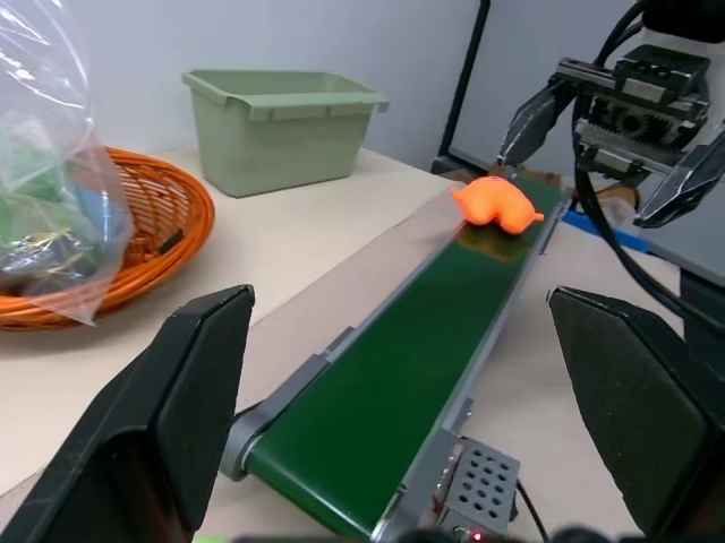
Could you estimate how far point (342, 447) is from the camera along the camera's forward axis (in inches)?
9.94

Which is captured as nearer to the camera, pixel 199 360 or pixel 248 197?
pixel 199 360

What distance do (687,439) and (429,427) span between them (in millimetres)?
226

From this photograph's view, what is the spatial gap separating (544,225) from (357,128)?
340mm

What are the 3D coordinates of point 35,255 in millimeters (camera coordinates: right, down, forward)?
(-227, -12, 307)

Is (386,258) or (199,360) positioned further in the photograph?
(386,258)

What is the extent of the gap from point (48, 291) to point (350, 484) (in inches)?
9.65

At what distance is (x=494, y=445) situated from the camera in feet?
1.138

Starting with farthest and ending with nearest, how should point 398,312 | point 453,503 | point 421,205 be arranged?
point 421,205 → point 398,312 → point 453,503

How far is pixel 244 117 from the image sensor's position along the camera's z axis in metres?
0.561

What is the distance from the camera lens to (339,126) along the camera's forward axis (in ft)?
2.289

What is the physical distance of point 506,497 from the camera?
0.283 meters

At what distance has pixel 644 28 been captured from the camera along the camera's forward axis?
21.9cm

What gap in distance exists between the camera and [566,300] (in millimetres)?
97

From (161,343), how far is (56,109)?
35.3 centimetres

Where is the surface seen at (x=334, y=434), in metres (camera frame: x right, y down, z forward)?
(-0.016, 0.094, 0.258)

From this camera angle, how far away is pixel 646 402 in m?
0.069

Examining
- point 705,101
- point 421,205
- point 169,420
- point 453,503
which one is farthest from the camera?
point 421,205

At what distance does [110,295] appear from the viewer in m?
0.337

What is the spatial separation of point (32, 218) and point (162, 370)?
333 millimetres

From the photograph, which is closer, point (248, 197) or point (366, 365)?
point (366, 365)

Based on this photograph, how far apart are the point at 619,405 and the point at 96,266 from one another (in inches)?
13.87

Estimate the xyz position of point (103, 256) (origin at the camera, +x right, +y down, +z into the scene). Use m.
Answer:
(-0.199, -0.013, 0.341)
